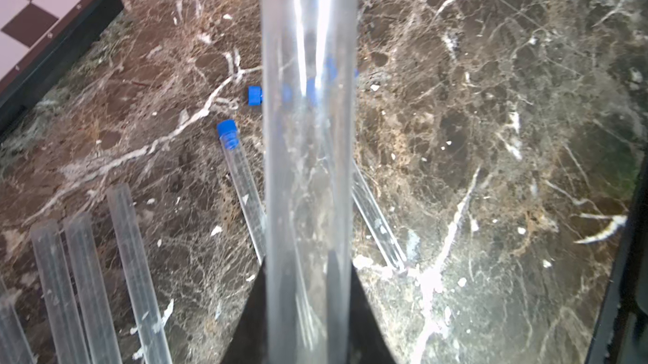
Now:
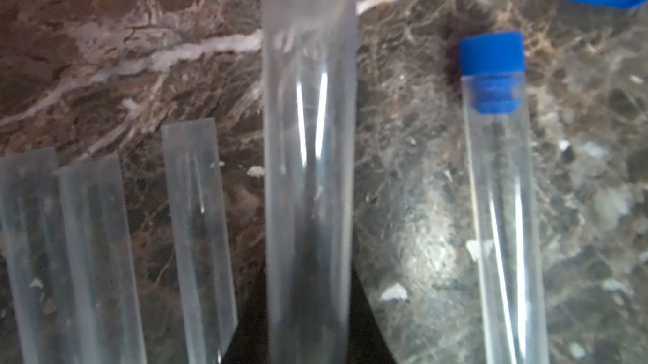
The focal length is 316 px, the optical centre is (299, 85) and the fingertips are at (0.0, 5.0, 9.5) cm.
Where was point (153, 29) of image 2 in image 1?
[99, 158]
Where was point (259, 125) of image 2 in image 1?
[150, 181]
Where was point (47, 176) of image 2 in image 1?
[53, 235]
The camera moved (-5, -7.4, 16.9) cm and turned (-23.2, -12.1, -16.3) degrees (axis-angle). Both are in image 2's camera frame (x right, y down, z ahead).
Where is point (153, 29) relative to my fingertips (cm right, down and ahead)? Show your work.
In image 1: (99, 158)
Lens distortion: small, but non-square pixels can throw off triangulation
Depth by eye ≈ 10.2 cm
Right of the camera = (x - centre x) × depth / focal length = (153 - 299) × 10.2 / 316 = -4.7 cm
Down from the camera = (y - centre y) × depth / focal length = (29 - 85) × 10.2 / 316 = -1.8 cm
Offset = (right, down, depth) - fingertips = (-4.7, -1.8, 10.2) - (0.0, 5.0, 9.5) = (-4.7, -6.8, 0.7) cm
If I closed now, would that point be between the fingertips? no
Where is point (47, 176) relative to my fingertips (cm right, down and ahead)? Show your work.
In image 1: (53, 235)
Lens distortion: small, but non-square pixels can throw off triangulation
Depth by eye ≈ 10.0 cm
Right of the camera ≈ -8.0 cm
Down from the camera ≈ 2.7 cm
Offset = (right, down, depth) - fingertips = (-8.0, 2.7, 10.0) - (0.0, 5.0, 9.5) = (-8.0, -2.3, 0.5) cm
If I closed now, would that point be between the fingertips? no
